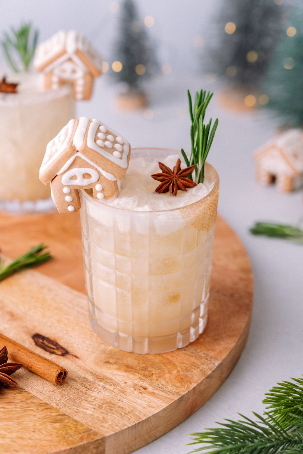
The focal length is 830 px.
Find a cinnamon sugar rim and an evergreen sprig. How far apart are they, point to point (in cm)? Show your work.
Cinnamon sugar rim: at (165, 210), depth ≈ 51.1 cm
Evergreen sprig: at (200, 133), depth ≈ 53.6 cm
Offset across the image ≈ 5.6 cm
Depth offset = 53.6 − 51.1 = 2.5 cm
Distance = √(offset across the image² + depth offset²) = √(5.6² + 2.5²) = 6.1 cm
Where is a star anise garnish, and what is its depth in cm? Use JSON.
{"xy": [173, 178], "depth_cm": 52.9}
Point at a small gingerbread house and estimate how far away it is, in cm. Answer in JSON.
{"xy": [84, 163], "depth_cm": 51.0}
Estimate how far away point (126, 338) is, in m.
0.565
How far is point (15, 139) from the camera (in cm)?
69.5
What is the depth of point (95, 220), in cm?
53.1
